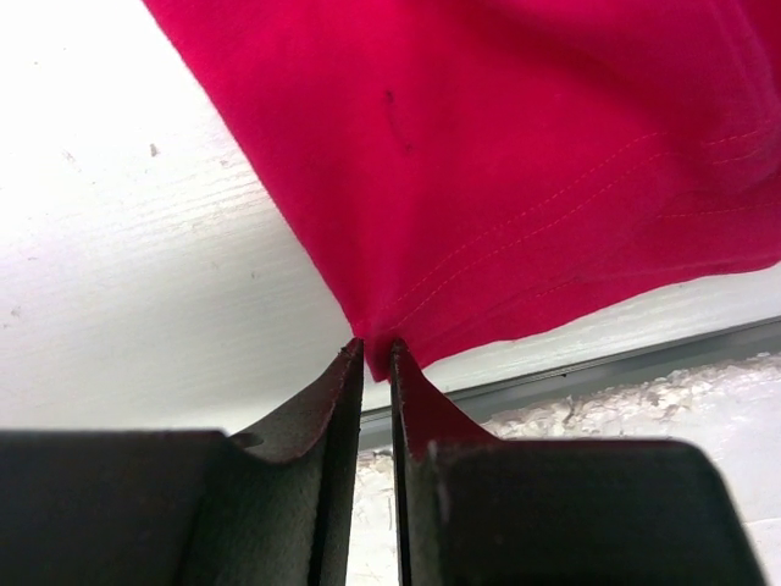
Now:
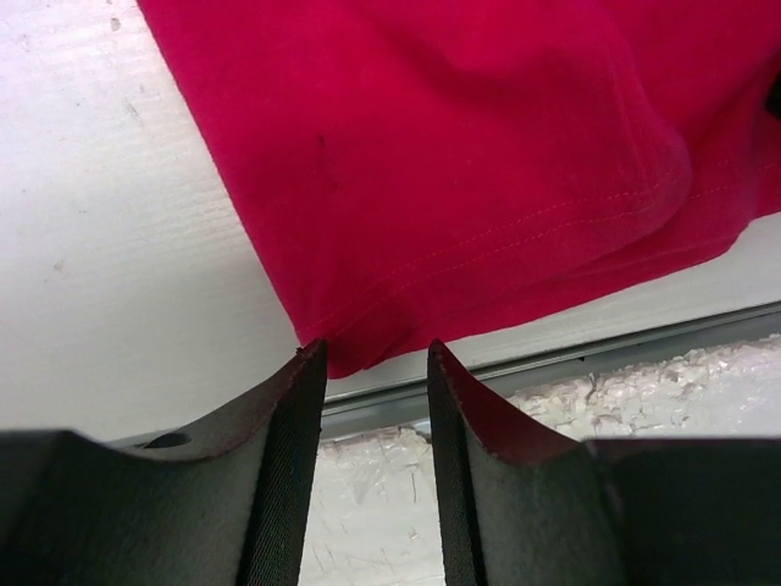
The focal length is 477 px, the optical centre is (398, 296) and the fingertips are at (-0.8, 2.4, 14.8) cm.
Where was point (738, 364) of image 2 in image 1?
[723, 385]
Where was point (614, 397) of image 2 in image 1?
[593, 420]
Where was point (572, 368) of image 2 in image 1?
[552, 389]
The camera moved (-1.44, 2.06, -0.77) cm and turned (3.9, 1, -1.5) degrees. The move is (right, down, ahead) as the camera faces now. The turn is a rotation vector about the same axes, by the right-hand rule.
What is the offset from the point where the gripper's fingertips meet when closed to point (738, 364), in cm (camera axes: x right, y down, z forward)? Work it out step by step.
Match in image 1: (723, 385)
Lens distortion: small
With the camera's turn undone = (723, 385) rotated by (-3.9, -1, 1.5) degrees = (713, 426)
Disparity in y = 426 - 364 = 62 px
Pixels from centre = 426 - 296 = 130 px
Depth = (focal length * move down - pixels from centre * move ahead) / disparity = (477 * 2.06 - 130 * (-0.77)) / 62 = (982.62 - (-100.1)) / 62 = 1082.72 / 62 = 17.5 cm
Right of the camera: about 12.7 cm
Down from the camera: about 2.5 cm
From the fingertips = (right, down, depth) - fingertips = (12.7, 2.5, 17.5) - (-0.8, 2.4, 14.8) = (13.5, 0.1, 2.7) cm
Between the fingers? no
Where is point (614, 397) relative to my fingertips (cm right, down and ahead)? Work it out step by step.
Match in image 1: (593, 420)
Lens distortion: small
With the camera's turn undone = (593, 420) rotated by (-3.9, -1, 1.5) degrees = (583, 459)
Disparity in y = 459 - 397 = 62 px
Pixels from centre = 459 - 296 = 163 px
Depth = (focal length * move down - pixels from centre * move ahead) / disparity = (477 * 2.06 - 163 * (-0.77)) / 62 = (982.62 - (-125.51)) / 62 = 1108.13 / 62 = 17.9 cm
Right of the camera = (x - centre x) * depth / focal length = (614 - 398) * 17.9 / 477 = 8.1 cm
Down from the camera = (y - centre y) * depth / focal length = (397 - 296) * 17.9 / 477 = 3.8 cm
From the fingertips = (right, down, depth) - fingertips = (8.1, 3.8, 17.9) - (-0.8, 2.4, 14.8) = (8.9, 1.4, 3.1) cm
Between the fingers? no
